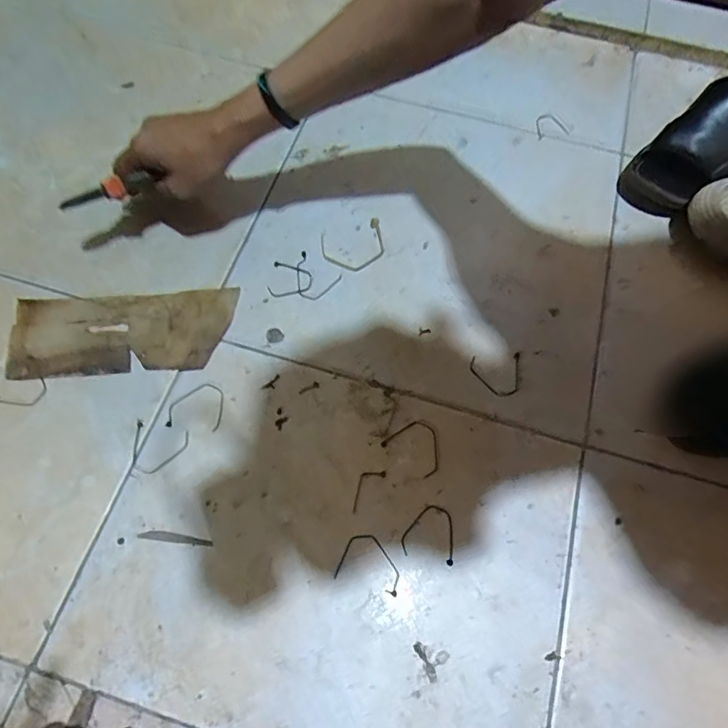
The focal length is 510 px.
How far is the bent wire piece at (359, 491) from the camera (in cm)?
46.2
